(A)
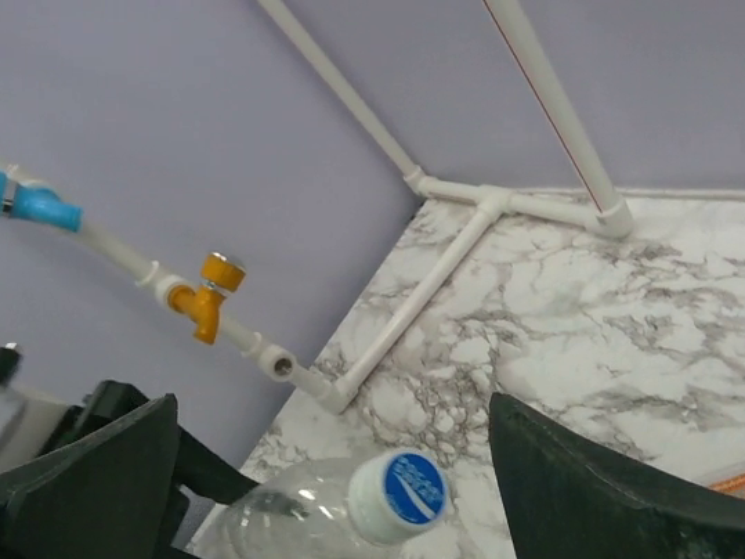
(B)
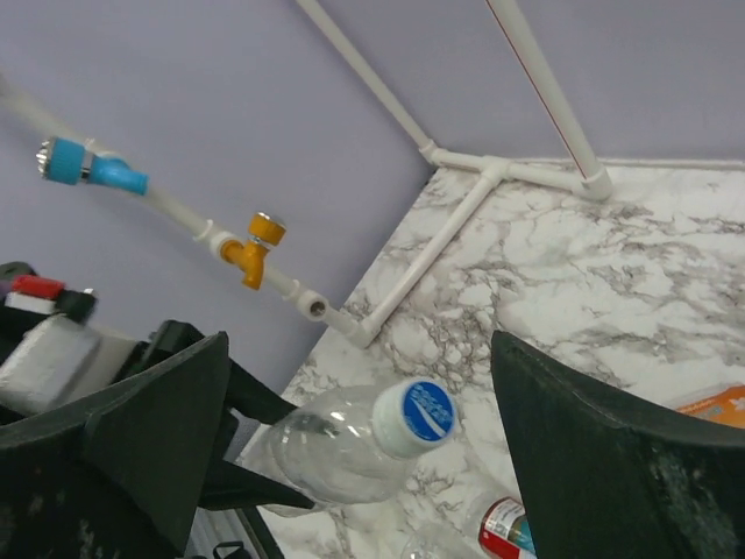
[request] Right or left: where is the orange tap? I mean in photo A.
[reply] Left.
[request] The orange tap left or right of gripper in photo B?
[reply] Left.
